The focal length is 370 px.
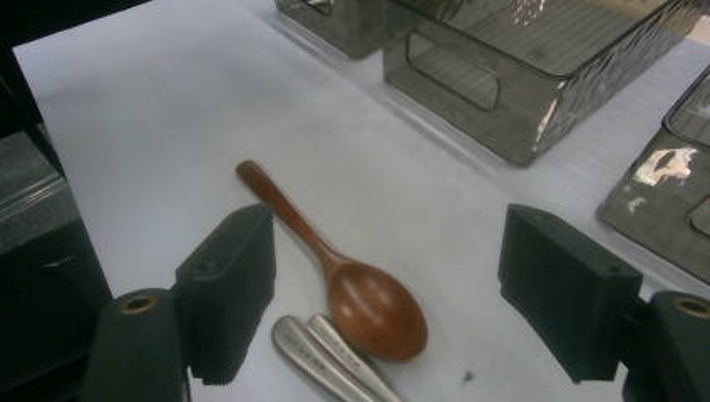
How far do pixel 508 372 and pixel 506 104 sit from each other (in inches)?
6.17

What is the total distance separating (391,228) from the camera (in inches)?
9.35

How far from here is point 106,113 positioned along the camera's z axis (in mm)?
330

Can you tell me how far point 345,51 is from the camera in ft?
1.147

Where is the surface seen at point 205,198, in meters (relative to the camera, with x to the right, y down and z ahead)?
(-0.108, -0.002, 0.264)

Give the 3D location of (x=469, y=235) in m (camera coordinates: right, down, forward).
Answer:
(0.073, 0.022, 0.230)

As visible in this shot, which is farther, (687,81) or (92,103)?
(92,103)

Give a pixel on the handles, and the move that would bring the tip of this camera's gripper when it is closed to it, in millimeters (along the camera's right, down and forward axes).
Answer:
(324, 355), offset (-25, 74, 77)

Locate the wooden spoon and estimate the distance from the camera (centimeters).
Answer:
(335, 268), 21.1 centimeters

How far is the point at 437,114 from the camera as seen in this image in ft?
0.957

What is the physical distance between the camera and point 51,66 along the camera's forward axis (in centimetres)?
38.2

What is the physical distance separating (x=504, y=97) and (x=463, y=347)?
0.497ft

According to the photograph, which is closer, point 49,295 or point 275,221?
point 275,221

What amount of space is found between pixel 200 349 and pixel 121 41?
45.0 cm

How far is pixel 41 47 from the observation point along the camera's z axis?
404 mm

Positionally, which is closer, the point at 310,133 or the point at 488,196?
the point at 488,196

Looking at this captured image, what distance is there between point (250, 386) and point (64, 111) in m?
0.318

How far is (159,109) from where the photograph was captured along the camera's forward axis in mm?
327

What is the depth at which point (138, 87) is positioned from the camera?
34.8cm
